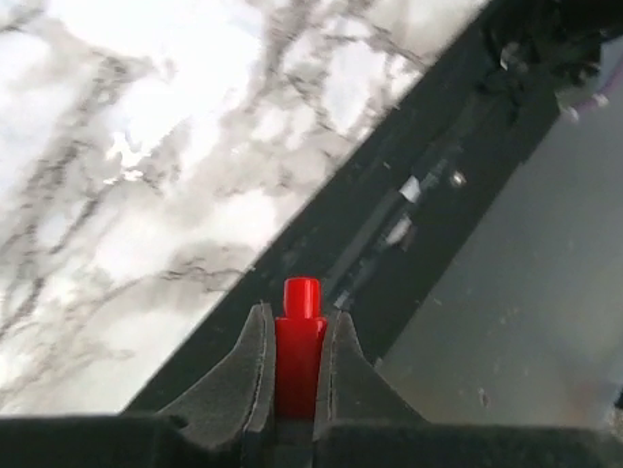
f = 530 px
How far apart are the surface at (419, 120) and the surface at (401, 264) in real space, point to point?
I'd say 0.095 m.
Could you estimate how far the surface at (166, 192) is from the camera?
Somewhere near 0.250 m.
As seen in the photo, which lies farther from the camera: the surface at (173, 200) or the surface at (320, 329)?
It's the surface at (173, 200).
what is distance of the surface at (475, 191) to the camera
Close to 0.389 m.
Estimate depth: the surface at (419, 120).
I'd estimate 0.346 m.
